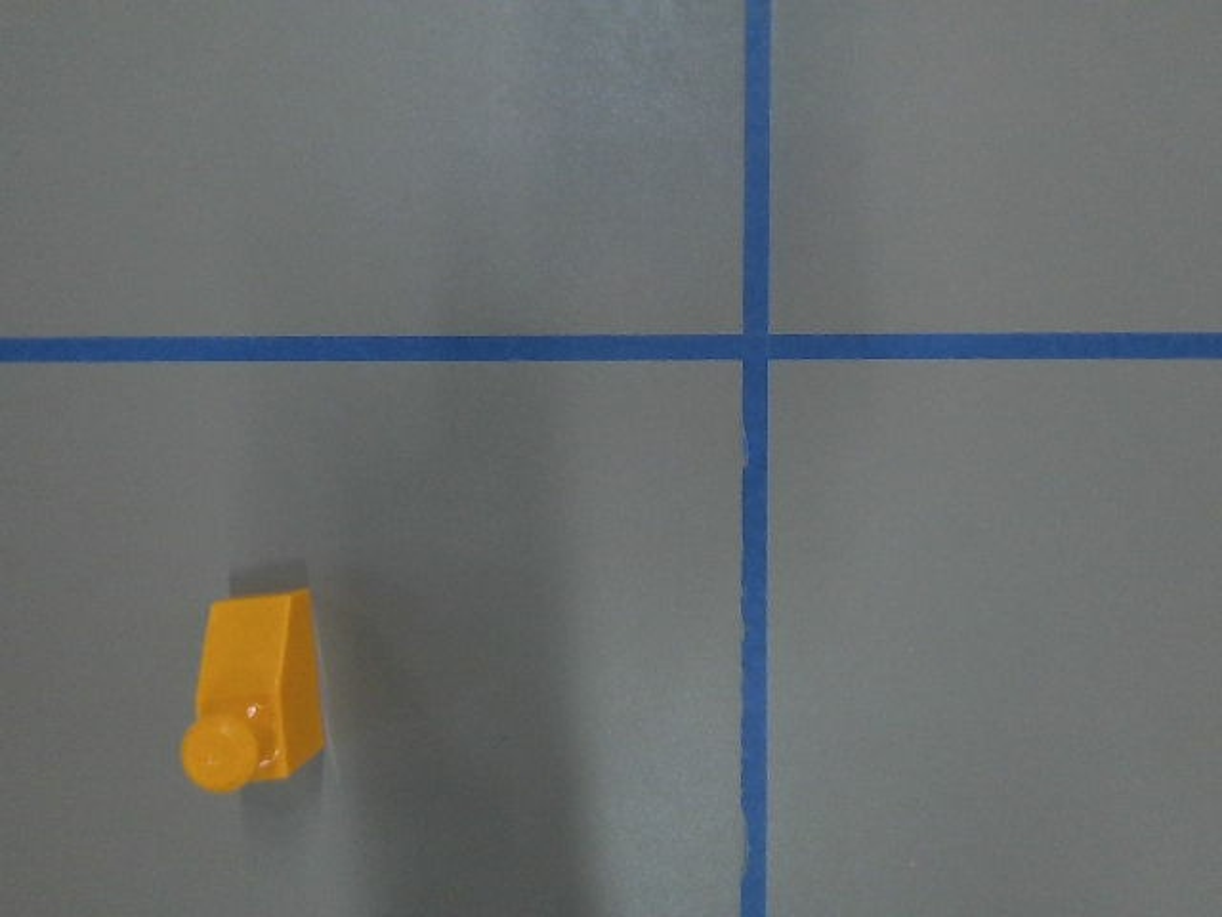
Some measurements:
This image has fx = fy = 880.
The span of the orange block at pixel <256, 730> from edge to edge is 4.3 centimetres.
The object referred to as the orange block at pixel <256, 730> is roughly 6.6 centimetres long.
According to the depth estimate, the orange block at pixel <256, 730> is 30.5 centimetres from the camera.
